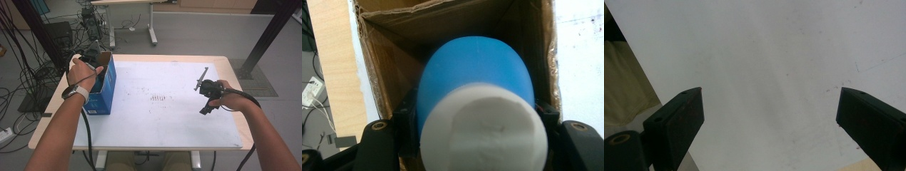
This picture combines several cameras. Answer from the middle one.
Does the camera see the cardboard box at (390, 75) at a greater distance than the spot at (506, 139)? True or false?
true
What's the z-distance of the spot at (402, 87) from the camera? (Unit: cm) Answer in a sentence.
The camera sees the spot at (402, 87) at a depth of 11.8 cm.
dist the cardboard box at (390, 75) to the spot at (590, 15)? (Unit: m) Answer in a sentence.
The distance from the cardboard box at (390, 75) to the spot at (590, 15) is 0.280 m.
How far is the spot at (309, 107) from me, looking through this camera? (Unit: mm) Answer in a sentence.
From the lens, the spot at (309, 107) is about 1053 mm away.
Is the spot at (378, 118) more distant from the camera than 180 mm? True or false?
true
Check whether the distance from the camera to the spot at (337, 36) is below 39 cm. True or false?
true
